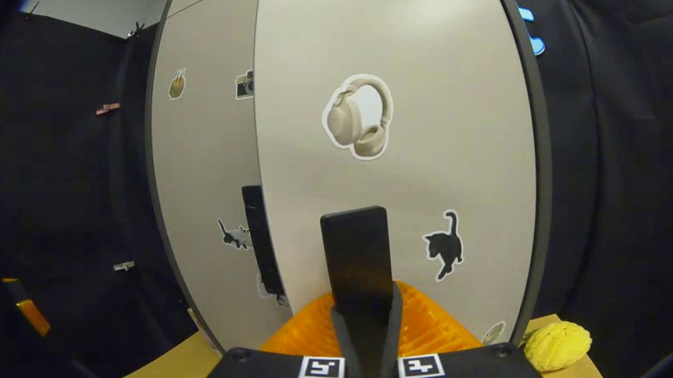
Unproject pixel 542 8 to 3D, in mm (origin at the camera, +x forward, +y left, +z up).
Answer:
(285, -393, 394)

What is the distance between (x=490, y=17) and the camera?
12.7 cm

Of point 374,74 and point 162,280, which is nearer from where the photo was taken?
point 374,74

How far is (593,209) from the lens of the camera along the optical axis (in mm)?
339

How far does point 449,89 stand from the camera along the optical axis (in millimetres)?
135

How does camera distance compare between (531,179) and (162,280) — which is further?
(162,280)

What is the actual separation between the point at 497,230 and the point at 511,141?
0.067m

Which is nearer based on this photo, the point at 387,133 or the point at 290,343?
the point at 290,343

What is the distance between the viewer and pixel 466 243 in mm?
150

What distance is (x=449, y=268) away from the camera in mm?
151

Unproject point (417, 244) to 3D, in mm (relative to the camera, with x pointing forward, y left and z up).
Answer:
(146, -45, -37)

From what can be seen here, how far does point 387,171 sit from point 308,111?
0.177ft

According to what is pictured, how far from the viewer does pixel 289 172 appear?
0.410 ft

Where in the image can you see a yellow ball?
(557, 346)

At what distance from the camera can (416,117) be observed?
13.6 centimetres

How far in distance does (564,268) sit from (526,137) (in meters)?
0.452

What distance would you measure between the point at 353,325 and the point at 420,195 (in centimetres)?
8.6

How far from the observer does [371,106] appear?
0.132 meters
